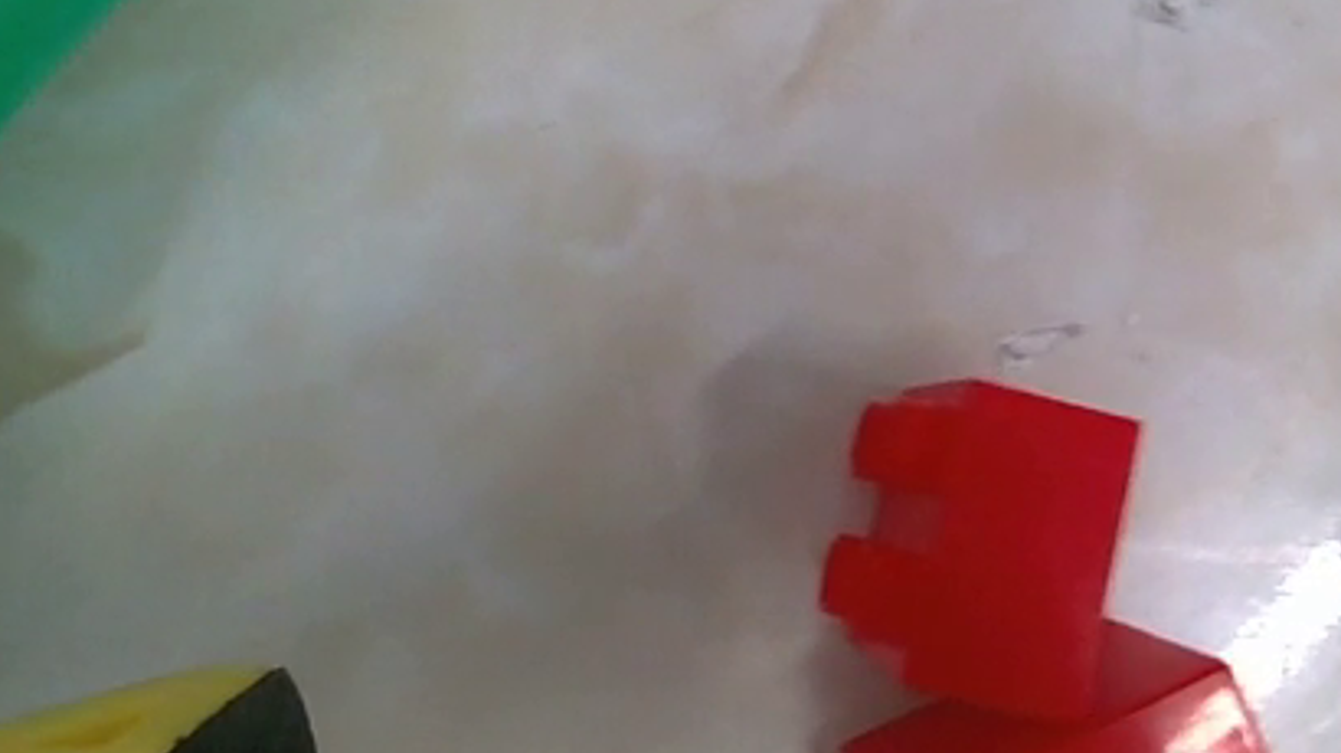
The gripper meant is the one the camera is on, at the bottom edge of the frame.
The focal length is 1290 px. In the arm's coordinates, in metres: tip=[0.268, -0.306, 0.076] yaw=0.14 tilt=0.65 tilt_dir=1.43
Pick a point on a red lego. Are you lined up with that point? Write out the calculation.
Red lego: pixel (979, 571)
Going straight down, the gripper lands at: (745, 640)
Offset right in the image ≈ 0.019 m
Offset up in the image ≈ 0.009 m
Image right, in the arm's axes = (cos(yaw), sin(yaw)) = (cos(0.14), sin(0.14)) = (0.990, 0.140)
Image up, in the arm's axes = (-sin(yaw), cos(yaw)) = (-0.140, 0.990)
Move = offset right × image right + offset up × image up = 0.019 × (0.990, 0.140) + 0.009 × (-0.140, 0.990) = (0.018, 0.012) m
Goal = tip + move = (0.268, -0.306) + (0.018, 0.012) = (0.286, -0.294) m
Distance to move = √(0.018² + 0.012²) = 0.022 m
Lined up (within 0.02 m)? 0.022 ≥ 0.02, so no
